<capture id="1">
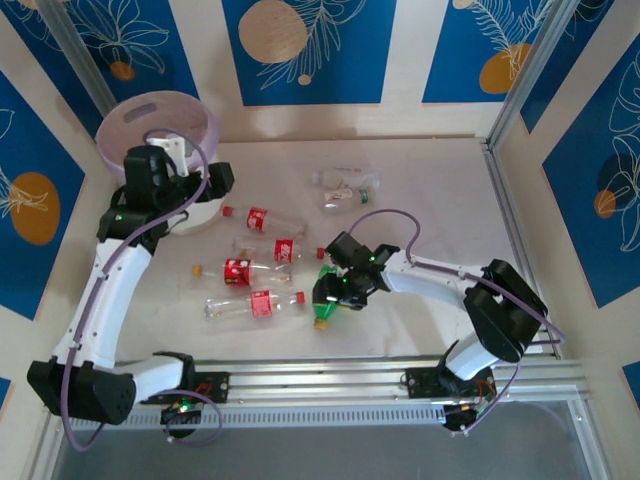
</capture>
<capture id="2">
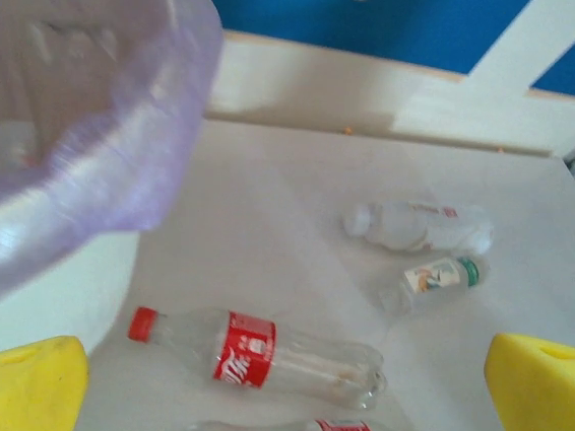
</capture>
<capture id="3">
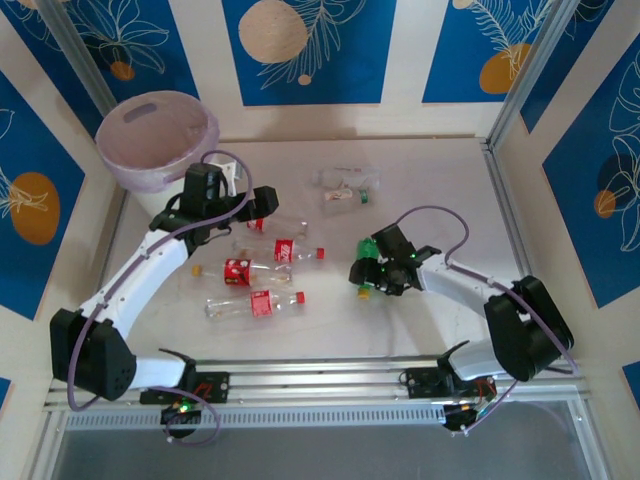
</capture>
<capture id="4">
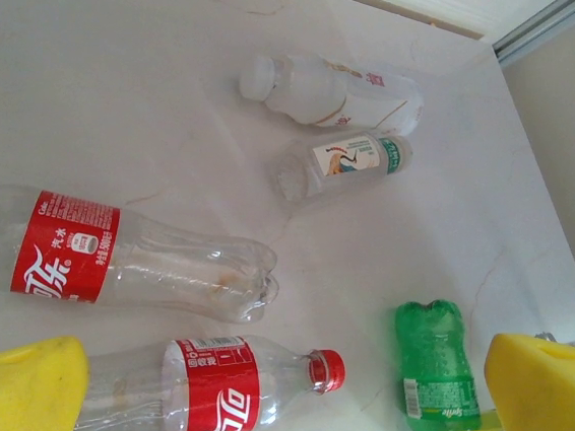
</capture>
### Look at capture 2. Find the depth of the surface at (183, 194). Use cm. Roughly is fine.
48 cm

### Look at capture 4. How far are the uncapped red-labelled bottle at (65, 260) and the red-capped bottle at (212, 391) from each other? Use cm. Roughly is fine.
11 cm

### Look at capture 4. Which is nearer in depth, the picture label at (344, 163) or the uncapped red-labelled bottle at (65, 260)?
the uncapped red-labelled bottle

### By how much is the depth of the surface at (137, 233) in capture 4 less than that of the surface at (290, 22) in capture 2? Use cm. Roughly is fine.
22 cm

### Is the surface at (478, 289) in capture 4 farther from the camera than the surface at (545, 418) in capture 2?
yes

